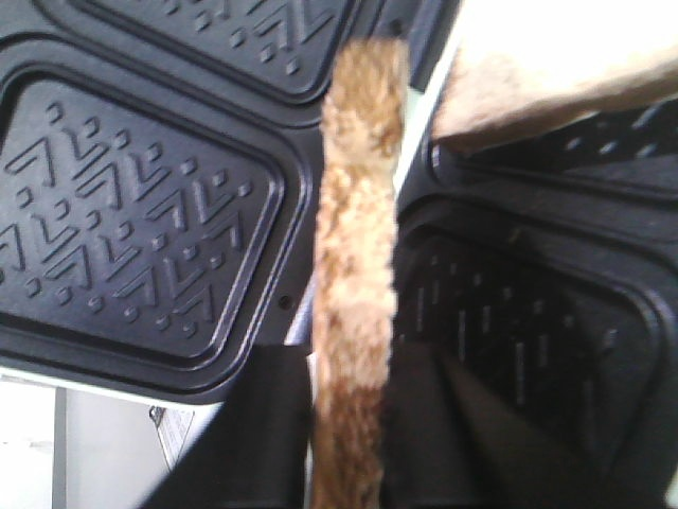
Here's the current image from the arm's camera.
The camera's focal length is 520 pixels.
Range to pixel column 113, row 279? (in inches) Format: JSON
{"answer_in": 8.3}
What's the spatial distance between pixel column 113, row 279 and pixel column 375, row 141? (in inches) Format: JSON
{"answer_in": 6.2}
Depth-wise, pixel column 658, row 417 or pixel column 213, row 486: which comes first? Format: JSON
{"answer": "pixel column 213, row 486"}
